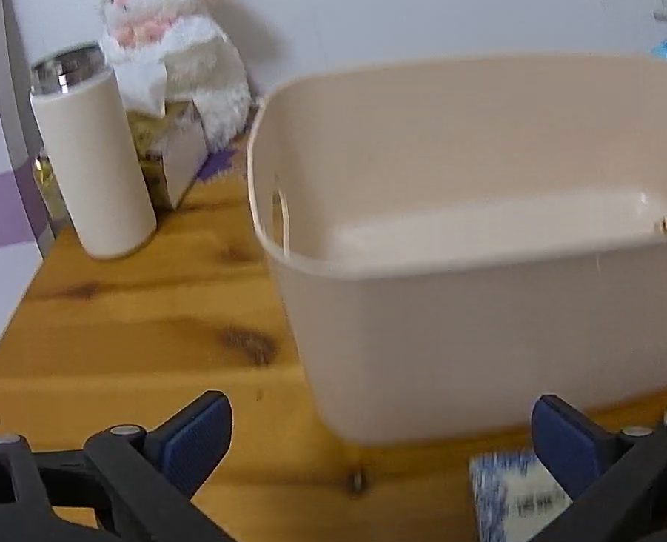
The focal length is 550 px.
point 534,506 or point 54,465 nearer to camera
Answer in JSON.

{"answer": "point 54,465"}

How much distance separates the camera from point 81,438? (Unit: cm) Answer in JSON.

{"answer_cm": 27.1}

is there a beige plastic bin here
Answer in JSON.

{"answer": true}

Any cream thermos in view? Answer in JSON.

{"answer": true}

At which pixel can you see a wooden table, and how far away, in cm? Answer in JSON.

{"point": [146, 326], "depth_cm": 33.7}

